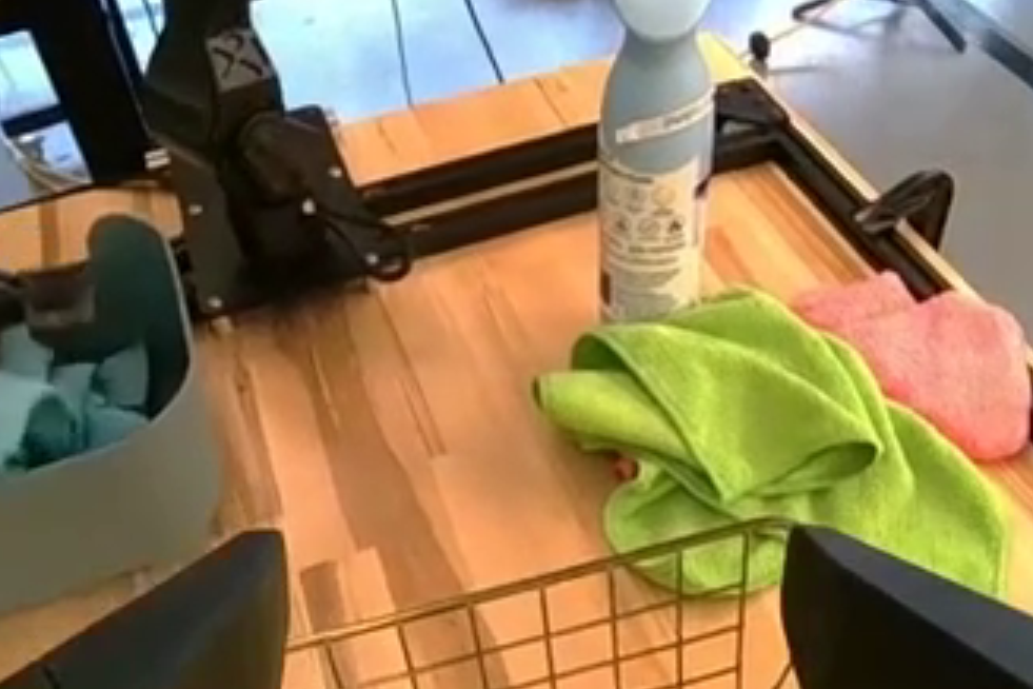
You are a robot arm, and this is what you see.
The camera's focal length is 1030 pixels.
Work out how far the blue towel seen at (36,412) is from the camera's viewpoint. The picture puts the blue towel seen at (36,412) at a depth of 49.9 centimeters.
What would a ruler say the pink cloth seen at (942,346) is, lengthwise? Lengthwise, the pink cloth seen at (942,346) comes in at around 12.3 centimeters.
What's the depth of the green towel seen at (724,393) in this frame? The picture puts the green towel seen at (724,393) at a depth of 54.3 centimeters.
